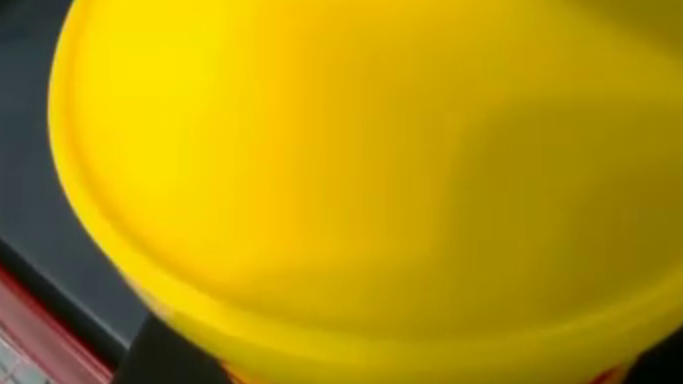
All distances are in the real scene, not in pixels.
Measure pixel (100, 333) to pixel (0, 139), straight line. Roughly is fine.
about 5in
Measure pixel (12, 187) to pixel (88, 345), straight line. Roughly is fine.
about 3in
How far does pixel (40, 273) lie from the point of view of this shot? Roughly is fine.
about 11in
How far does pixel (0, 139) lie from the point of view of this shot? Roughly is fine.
about 13in
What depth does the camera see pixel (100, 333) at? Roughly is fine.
about 11in
